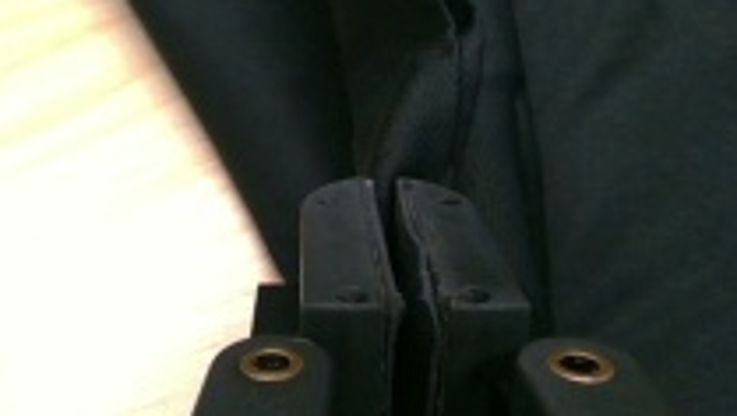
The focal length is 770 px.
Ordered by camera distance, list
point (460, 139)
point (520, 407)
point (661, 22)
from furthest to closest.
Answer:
point (661, 22)
point (460, 139)
point (520, 407)

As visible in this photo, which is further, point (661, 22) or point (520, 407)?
point (661, 22)

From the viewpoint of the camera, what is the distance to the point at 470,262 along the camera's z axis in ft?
0.286

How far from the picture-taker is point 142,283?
0.522ft

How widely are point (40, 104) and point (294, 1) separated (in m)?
0.067

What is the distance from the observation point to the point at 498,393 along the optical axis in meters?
0.079

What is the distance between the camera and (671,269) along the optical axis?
16.6 centimetres

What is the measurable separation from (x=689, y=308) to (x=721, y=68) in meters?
0.069

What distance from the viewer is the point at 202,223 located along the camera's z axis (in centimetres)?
16.7

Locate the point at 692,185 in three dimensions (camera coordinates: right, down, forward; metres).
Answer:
(0.073, -0.005, 0.178)

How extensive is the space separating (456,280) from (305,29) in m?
0.117

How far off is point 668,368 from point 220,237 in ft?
0.313

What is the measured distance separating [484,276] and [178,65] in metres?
0.120

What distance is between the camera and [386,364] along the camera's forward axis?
0.080m

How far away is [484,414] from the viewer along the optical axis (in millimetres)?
81

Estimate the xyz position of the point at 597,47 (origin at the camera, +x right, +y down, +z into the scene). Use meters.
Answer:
(0.058, -0.041, 0.200)

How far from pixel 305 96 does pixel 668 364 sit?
0.095 m

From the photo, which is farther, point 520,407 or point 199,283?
point 199,283

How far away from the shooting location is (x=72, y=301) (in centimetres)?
15.6

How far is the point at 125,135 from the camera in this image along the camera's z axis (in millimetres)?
179

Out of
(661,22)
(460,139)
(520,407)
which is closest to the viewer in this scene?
(520,407)

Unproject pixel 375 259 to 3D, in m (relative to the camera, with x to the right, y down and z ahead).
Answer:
(0.001, 0.006, 0.088)
